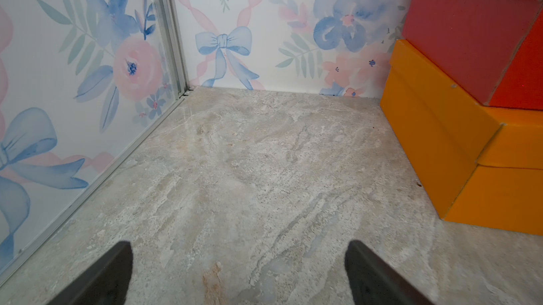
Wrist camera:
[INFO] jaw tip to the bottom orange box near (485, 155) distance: 9 inches
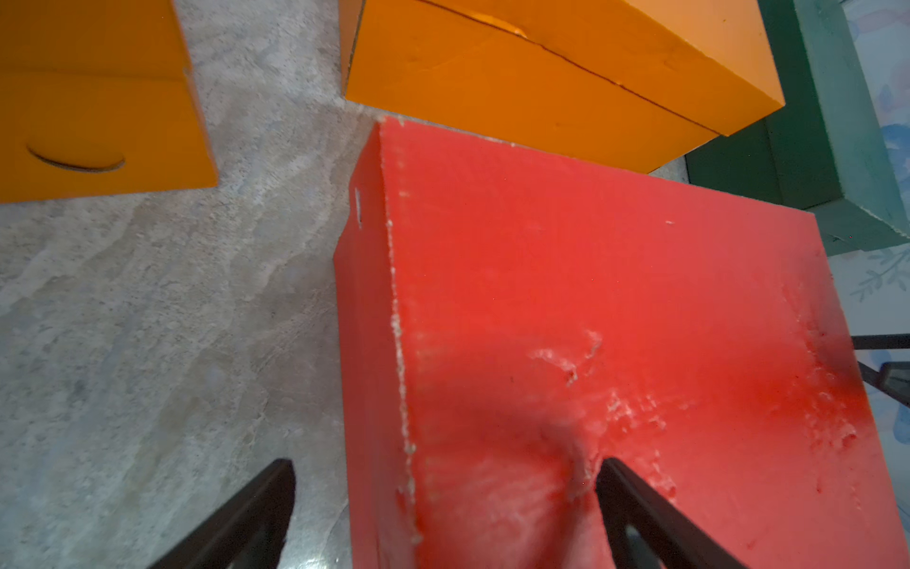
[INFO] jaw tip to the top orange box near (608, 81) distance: 10 inches
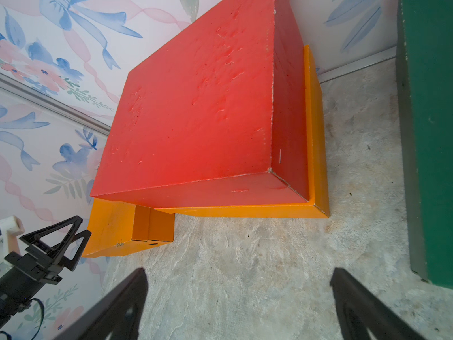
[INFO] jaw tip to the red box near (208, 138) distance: 5 inches
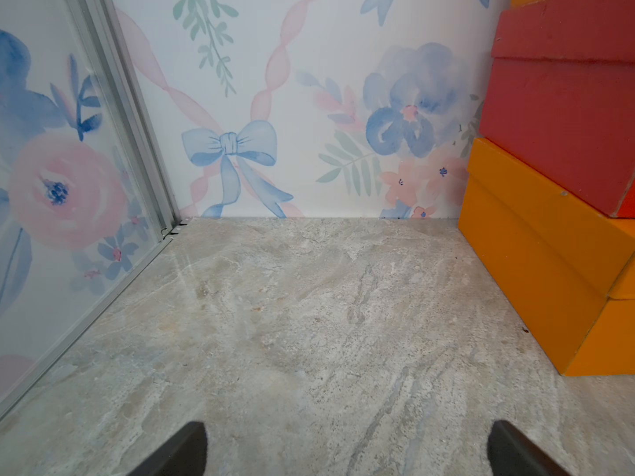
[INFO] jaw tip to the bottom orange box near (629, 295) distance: 8 inches
